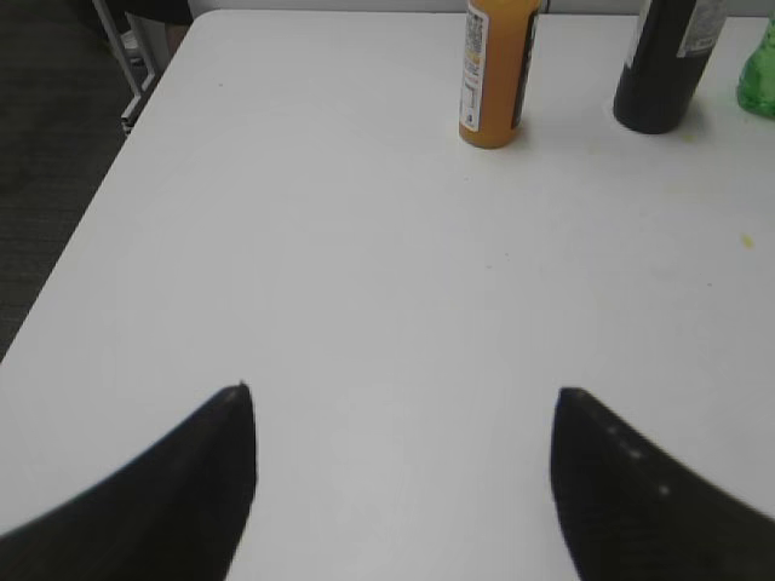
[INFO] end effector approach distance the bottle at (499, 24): 34.5 centimetres.
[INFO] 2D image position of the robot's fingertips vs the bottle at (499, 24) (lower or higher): Lower.
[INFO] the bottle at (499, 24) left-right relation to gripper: Right.
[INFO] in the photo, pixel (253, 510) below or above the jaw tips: Below.
